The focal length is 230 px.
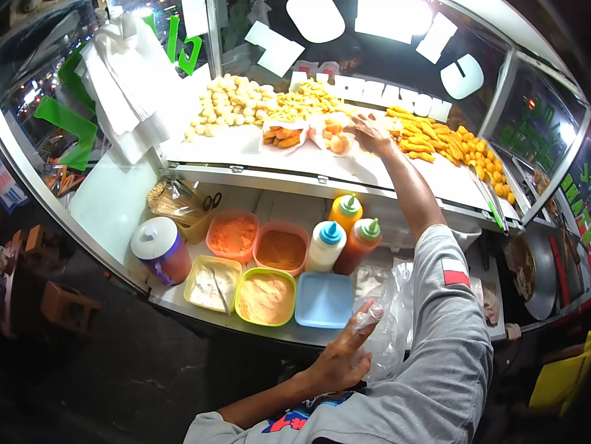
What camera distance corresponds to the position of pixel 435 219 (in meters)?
0.32

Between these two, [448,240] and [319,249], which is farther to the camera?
[319,249]

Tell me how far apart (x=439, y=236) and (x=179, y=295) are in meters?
0.60

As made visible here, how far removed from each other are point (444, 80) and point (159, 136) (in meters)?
0.98

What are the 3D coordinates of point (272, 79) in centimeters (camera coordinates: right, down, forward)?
(-8.4, -62.5, 85.3)

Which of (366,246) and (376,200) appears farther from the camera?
(376,200)

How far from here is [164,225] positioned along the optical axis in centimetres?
46.5

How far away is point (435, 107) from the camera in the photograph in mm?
719

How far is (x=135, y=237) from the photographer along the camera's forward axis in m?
0.44

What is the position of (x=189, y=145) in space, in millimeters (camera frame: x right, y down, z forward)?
(-309, -231, 596)

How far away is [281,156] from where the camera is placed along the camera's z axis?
1.833ft

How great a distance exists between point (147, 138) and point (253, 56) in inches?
40.42

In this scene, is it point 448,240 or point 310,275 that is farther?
point 310,275

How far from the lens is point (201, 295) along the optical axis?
1.664ft

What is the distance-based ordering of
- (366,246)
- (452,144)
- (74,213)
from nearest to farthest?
(74,213), (366,246), (452,144)

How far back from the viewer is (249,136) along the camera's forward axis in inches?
25.00

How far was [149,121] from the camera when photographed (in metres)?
0.37

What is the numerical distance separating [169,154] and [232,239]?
308 millimetres

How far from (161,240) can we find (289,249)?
0.32m

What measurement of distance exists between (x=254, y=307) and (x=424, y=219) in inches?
15.67

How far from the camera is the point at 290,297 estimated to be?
512 mm

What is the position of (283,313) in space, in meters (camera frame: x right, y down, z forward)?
(-0.025, 0.209, 0.490)

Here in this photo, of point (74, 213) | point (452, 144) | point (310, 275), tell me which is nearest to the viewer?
point (74, 213)
